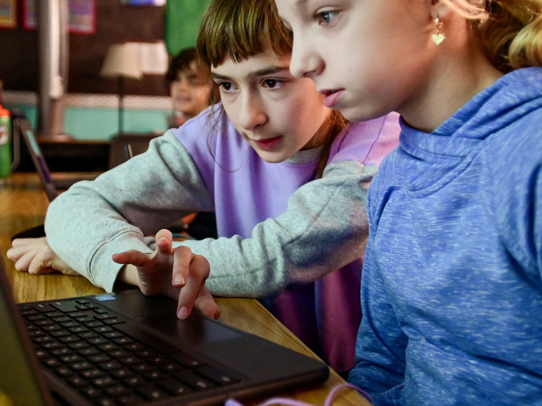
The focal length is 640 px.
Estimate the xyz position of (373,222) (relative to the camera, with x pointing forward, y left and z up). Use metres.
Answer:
(0.80, -0.13, -0.02)

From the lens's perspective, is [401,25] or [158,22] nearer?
[401,25]

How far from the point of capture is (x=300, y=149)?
1035 mm

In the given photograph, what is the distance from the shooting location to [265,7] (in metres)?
0.90

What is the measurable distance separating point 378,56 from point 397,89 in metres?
0.04

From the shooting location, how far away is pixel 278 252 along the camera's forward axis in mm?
804

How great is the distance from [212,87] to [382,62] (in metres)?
0.53

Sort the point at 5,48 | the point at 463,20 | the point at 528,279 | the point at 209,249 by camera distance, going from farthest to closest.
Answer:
the point at 5,48
the point at 209,249
the point at 463,20
the point at 528,279

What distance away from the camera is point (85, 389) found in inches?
18.1

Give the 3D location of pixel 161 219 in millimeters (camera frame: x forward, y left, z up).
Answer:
(1133, 195, -29)

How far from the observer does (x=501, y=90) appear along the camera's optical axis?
60 centimetres

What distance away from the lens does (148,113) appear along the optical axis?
13.3 feet

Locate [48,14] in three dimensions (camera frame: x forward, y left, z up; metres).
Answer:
(3.48, 1.22, 1.04)

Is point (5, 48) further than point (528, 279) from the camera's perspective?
Yes

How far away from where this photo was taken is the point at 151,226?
1.11m

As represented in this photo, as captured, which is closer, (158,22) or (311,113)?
(311,113)

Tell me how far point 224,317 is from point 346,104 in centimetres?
27

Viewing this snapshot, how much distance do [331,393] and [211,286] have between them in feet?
1.14

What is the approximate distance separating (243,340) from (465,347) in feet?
0.74

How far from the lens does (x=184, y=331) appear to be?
617mm

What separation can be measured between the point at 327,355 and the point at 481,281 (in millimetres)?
478

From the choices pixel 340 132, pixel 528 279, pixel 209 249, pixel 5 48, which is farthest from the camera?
pixel 5 48

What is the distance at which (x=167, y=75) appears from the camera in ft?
10.6
